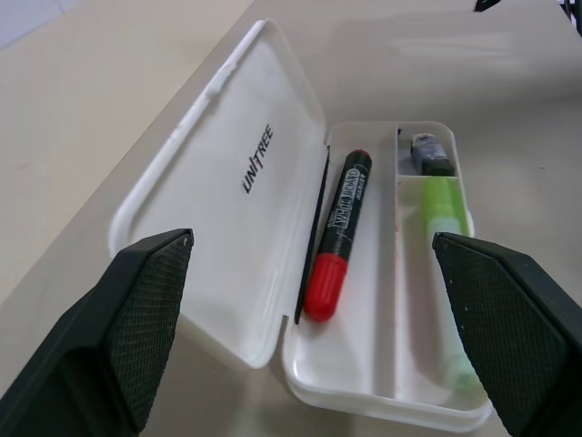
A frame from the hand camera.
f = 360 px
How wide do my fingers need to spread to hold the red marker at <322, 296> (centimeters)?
1.6
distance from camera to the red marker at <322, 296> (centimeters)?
17.5
